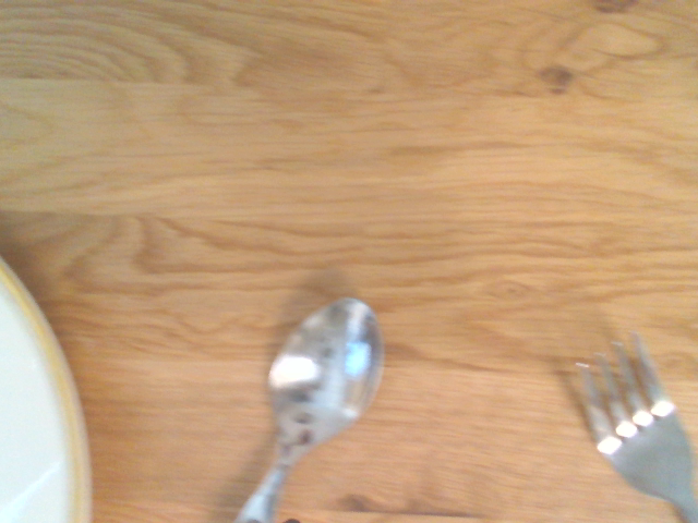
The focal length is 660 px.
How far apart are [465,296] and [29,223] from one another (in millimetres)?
156

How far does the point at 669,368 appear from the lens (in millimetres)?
231

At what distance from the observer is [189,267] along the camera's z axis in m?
0.23

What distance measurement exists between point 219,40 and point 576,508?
20.7 centimetres

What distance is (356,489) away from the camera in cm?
22.8

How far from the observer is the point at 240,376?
0.23 metres

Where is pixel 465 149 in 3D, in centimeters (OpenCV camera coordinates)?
(4.1, -3.8, 23.8)

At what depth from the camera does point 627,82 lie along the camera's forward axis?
24.0 cm

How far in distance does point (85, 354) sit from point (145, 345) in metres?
0.02

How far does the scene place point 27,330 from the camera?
216 millimetres

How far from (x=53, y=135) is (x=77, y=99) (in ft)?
0.05

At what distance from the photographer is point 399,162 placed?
23.8 cm

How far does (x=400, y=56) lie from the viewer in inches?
9.51

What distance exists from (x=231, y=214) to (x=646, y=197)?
0.15 m

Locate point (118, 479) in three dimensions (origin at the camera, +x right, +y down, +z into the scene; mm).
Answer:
(-79, 77, 228)

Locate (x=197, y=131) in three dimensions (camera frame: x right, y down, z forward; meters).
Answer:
(-0.055, -0.045, 0.239)

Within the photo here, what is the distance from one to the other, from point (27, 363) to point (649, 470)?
21.0cm

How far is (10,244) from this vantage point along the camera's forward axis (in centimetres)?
23.6
